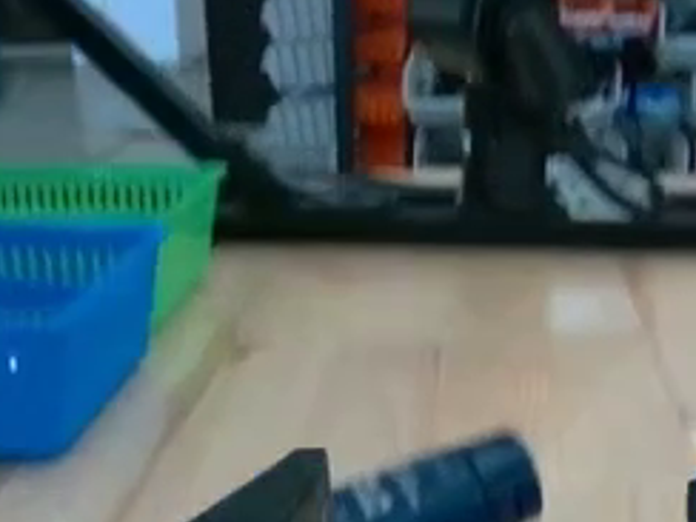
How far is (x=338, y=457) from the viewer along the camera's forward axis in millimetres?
318

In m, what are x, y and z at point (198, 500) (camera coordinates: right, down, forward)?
(-0.048, 0.077, 0.296)

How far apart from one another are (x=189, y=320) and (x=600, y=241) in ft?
0.769

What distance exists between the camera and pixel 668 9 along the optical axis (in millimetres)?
1907

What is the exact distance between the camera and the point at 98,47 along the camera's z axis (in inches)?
20.62

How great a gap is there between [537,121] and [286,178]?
0.149m

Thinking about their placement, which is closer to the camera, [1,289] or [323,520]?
[323,520]

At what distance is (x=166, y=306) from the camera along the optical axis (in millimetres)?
432

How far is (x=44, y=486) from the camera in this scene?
0.308 metres

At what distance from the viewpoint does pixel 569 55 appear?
1.691 ft

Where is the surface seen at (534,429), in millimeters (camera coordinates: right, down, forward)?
(68, 61, 330)

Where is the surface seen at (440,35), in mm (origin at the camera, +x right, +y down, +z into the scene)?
(51, -121, 509)

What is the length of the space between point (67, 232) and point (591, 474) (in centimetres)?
23.9

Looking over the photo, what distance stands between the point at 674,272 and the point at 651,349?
0.343 feet

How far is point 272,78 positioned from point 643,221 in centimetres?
211.7

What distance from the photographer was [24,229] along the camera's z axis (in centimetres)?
40.5

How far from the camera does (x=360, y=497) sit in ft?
0.827

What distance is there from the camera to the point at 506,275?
19.18 inches

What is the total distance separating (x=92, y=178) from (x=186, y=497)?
237 mm
